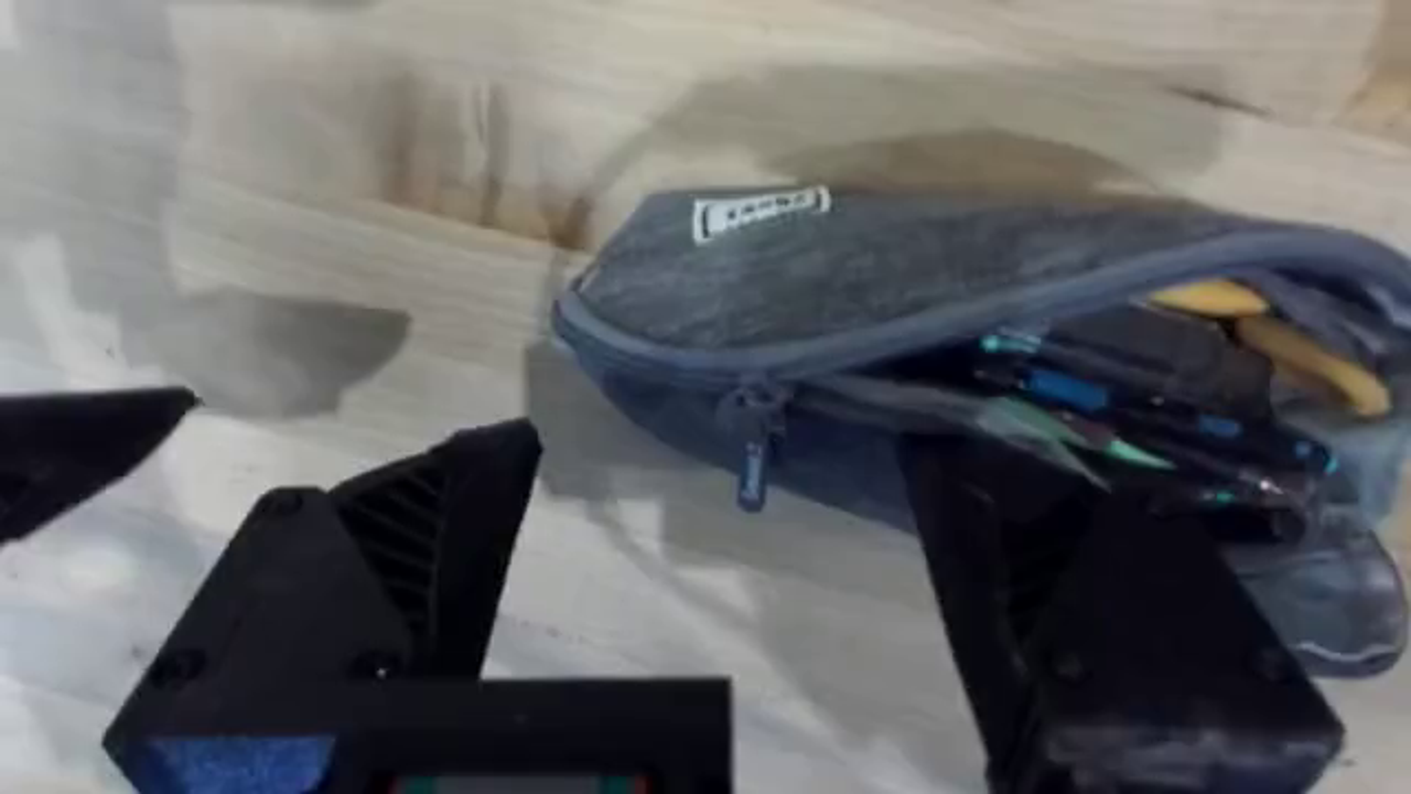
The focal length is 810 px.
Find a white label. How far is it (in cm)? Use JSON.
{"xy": [722, 217], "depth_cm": 23.0}
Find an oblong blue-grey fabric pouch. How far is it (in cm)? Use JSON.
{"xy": [757, 290], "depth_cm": 21.4}
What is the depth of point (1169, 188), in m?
0.242
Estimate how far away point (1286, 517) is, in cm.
23.0
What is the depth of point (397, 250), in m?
0.274
